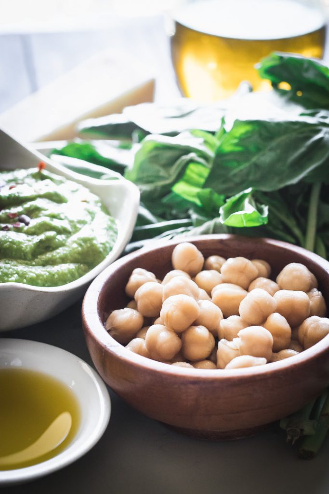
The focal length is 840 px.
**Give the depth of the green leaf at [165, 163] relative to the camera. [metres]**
0.360 metres or so.

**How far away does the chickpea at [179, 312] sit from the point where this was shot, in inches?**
Roughly 10.7 inches.

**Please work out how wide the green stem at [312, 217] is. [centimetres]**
Around 0.4 centimetres, I'd say.

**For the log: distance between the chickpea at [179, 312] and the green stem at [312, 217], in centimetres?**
About 8.8 centimetres, straight-line.

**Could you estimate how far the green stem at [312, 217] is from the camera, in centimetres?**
Around 33.3 centimetres.

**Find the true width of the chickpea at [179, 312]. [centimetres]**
About 1.1 centimetres.

